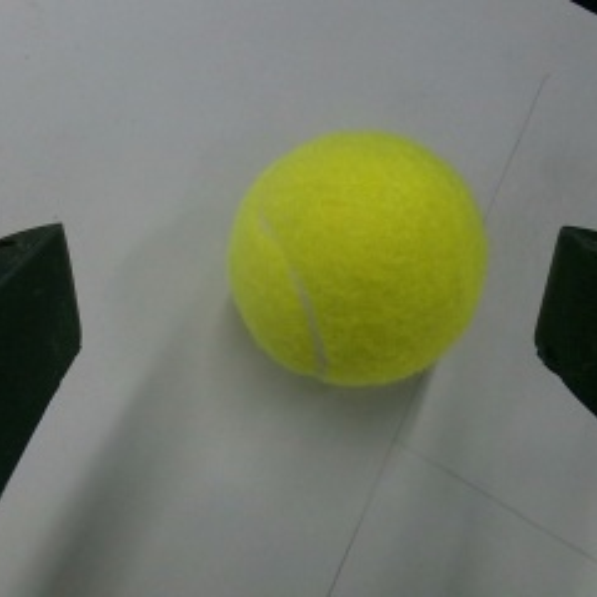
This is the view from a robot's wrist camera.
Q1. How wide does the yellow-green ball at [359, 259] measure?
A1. 6.2cm

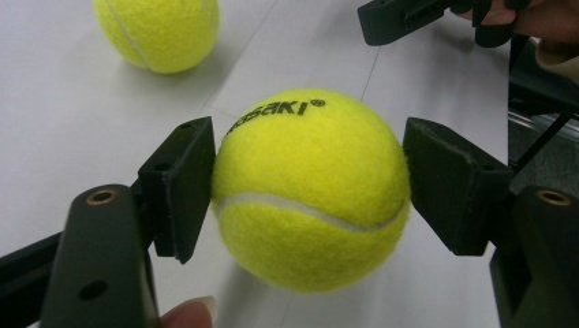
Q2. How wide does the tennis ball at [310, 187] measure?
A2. 6.1cm

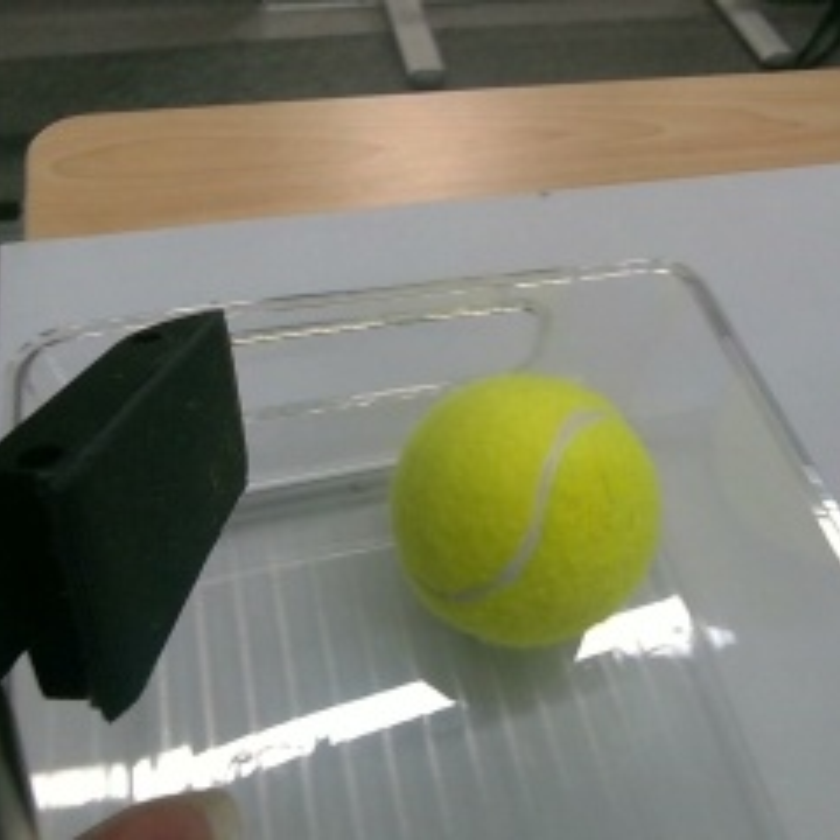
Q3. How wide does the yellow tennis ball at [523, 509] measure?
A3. 6.3cm

